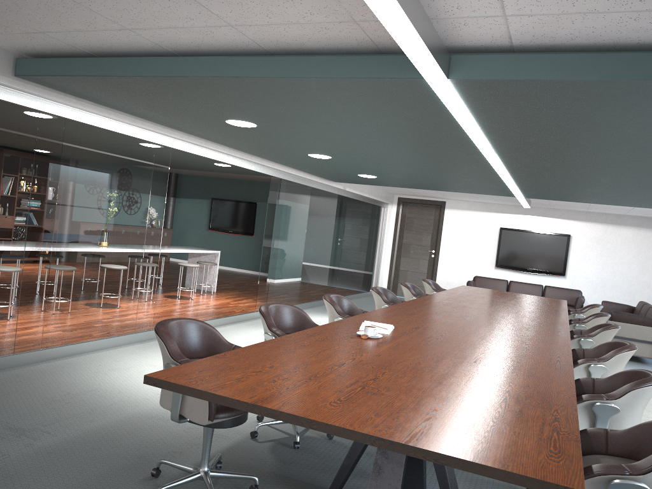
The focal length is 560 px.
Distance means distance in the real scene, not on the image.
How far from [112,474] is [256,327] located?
4120mm

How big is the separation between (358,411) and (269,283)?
5.89 metres

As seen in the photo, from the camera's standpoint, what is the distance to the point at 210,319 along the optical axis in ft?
21.2

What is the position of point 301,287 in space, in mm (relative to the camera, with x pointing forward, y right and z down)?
(8608, -374, 655)

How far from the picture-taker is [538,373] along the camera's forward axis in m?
2.71

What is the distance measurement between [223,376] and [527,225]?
1017 cm

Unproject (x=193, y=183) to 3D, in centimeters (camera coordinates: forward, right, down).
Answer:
(1428, -336, -155)

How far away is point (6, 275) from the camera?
13.1 ft

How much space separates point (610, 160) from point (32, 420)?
4248 millimetres

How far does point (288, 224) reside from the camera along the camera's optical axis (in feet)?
26.0

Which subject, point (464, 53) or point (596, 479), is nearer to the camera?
point (596, 479)

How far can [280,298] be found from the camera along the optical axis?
7.99 meters

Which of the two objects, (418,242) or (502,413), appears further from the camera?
(418,242)

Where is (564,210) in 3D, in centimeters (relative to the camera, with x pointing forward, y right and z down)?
(1092, 461, -66)

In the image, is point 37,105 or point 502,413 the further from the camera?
point 37,105

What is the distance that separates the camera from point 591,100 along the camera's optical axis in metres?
2.70

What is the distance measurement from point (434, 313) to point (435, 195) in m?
7.05

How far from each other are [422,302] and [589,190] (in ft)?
8.23

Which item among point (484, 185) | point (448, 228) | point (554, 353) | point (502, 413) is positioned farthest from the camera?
point (448, 228)

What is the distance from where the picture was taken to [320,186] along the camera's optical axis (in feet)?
28.8

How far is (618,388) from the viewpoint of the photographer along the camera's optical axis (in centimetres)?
292

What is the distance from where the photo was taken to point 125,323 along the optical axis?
5.17 metres

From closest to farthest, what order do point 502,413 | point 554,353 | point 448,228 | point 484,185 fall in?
1. point 502,413
2. point 554,353
3. point 484,185
4. point 448,228
